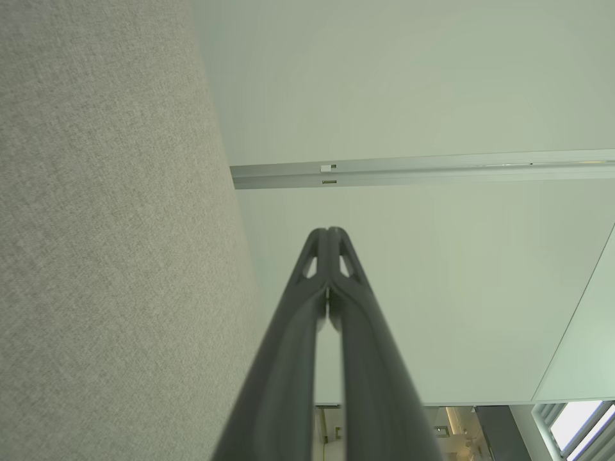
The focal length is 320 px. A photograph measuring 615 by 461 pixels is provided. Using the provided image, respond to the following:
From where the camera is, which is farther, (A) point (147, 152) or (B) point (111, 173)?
(A) point (147, 152)

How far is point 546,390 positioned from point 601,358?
0.21m

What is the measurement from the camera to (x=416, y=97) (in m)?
0.61

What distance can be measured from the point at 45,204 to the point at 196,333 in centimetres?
18.8

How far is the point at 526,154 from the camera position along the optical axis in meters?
0.65

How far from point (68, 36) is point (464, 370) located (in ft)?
4.11

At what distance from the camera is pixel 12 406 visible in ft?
0.46

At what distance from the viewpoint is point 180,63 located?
287 millimetres

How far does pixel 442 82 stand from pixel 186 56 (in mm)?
501

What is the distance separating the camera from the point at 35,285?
0.15 metres

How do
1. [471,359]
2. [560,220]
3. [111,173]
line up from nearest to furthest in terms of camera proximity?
[111,173]
[560,220]
[471,359]

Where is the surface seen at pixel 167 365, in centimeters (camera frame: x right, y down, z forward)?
(-11.1, 10.8, 25.5)

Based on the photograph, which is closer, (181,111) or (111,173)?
(111,173)

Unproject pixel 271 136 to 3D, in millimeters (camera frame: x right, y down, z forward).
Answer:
(-77, -213, 696)

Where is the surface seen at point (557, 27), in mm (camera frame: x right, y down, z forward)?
(452, -368, 513)

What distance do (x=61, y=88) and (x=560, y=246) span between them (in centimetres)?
98.8

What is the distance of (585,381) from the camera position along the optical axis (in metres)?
1.00

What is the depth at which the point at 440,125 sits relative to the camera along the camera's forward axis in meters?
0.64

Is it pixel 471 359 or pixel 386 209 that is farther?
pixel 471 359

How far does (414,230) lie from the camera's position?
79.2 centimetres

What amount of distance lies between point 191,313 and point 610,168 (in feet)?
2.89

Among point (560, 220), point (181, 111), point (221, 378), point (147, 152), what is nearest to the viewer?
point (147, 152)

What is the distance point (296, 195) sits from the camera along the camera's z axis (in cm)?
78.1
